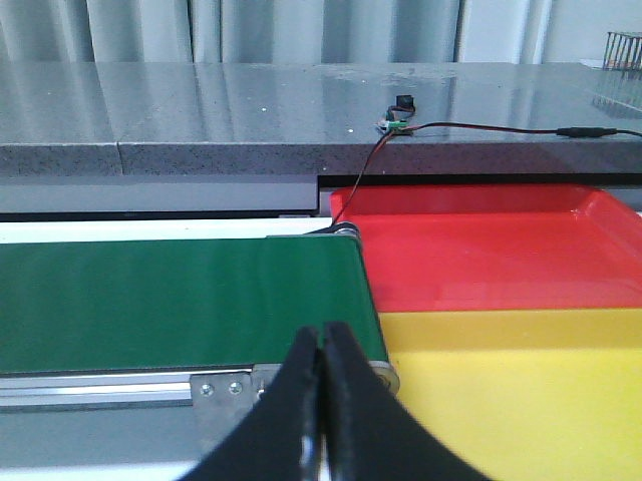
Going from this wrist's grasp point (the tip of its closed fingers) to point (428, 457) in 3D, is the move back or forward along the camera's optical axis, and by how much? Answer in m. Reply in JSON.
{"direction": "back", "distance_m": 0.052}

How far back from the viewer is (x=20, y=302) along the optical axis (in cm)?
32.5

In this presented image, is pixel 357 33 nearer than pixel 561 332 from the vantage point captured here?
No

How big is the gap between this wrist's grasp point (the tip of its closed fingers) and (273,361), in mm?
166

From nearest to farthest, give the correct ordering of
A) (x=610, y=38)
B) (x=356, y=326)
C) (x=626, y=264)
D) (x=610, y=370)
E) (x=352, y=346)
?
(x=352, y=346)
(x=356, y=326)
(x=610, y=370)
(x=626, y=264)
(x=610, y=38)

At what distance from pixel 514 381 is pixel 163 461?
0.24 m

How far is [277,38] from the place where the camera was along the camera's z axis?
1140mm

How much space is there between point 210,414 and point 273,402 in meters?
0.22

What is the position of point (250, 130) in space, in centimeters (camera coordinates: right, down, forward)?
(-8.1, -11.8, 59.4)

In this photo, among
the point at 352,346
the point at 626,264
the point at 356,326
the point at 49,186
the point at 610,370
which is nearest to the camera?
the point at 352,346

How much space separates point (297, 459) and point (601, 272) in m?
0.51

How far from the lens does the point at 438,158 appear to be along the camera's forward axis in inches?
22.14

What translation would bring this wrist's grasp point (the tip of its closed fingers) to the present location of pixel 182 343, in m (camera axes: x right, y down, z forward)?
(-0.082, 0.035, 0.172)

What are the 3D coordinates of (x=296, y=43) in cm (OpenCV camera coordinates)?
(-4.9, -42.4, 113.4)

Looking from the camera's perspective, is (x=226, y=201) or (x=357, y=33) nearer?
(x=226, y=201)

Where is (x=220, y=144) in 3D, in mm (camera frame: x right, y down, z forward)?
(-108, -94, 549)

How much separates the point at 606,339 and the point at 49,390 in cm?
38.3

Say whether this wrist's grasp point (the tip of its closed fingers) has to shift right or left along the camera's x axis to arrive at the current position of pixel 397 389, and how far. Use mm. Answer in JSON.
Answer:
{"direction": "right", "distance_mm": 41}

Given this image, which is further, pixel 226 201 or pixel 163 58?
pixel 163 58

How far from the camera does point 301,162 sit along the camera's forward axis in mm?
562

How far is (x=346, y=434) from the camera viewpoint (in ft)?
0.24

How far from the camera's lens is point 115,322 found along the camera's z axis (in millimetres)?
307

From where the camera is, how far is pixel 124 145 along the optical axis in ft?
1.79

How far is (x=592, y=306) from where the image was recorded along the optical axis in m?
0.38

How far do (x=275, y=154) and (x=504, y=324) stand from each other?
0.30m

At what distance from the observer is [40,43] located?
1.12 metres

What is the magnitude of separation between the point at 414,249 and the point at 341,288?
0.21 m
